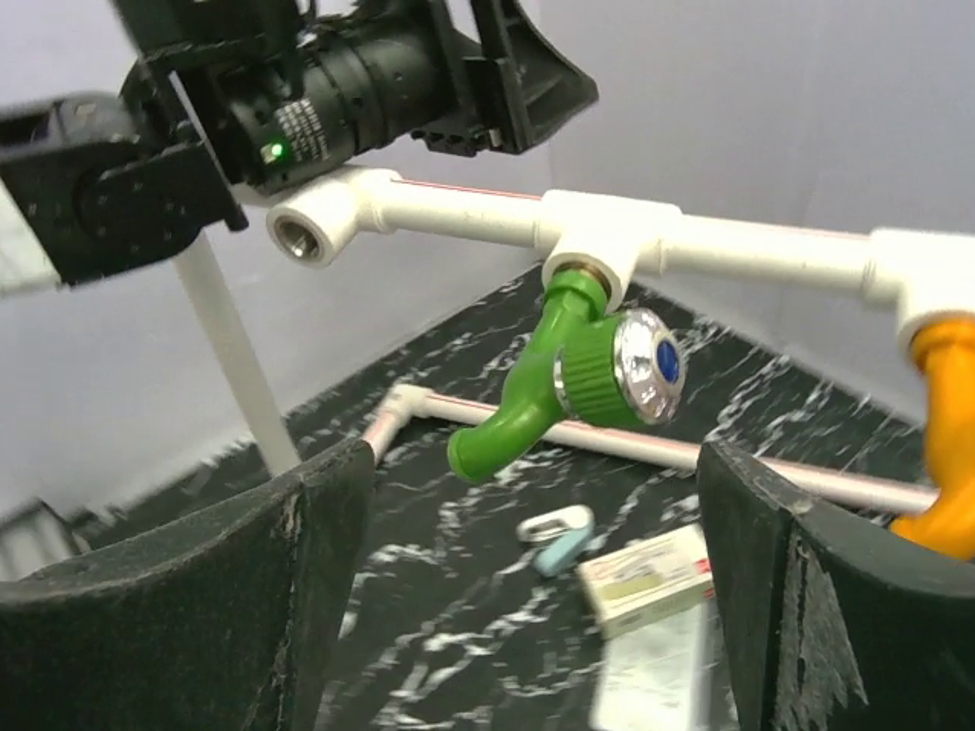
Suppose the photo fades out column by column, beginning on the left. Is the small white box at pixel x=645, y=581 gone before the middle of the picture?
no
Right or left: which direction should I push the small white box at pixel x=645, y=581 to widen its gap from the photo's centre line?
right
